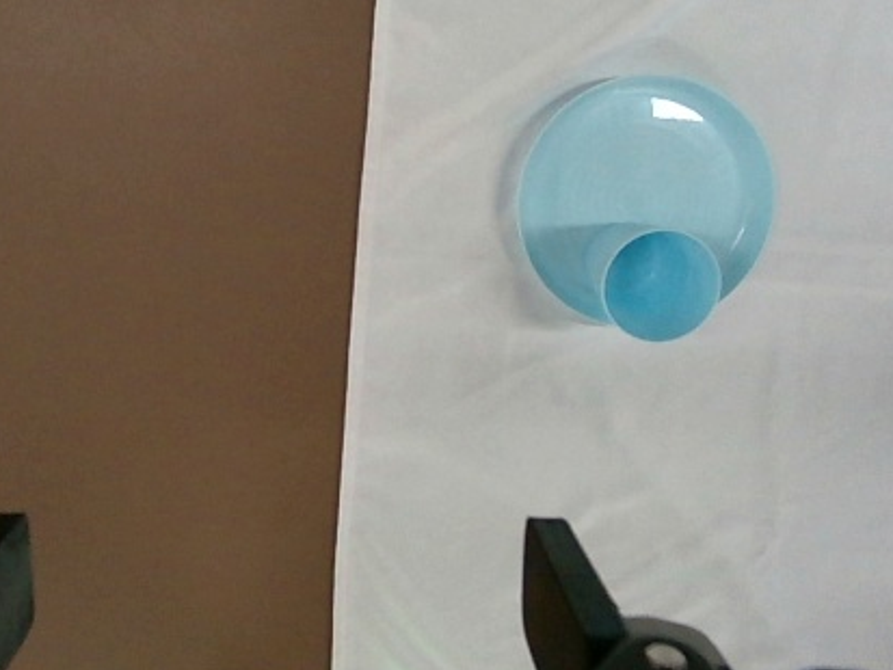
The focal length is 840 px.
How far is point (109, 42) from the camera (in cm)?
61.6
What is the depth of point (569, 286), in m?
0.626
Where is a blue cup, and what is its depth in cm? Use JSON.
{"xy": [662, 284], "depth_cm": 58.7}
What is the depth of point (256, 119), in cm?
62.2
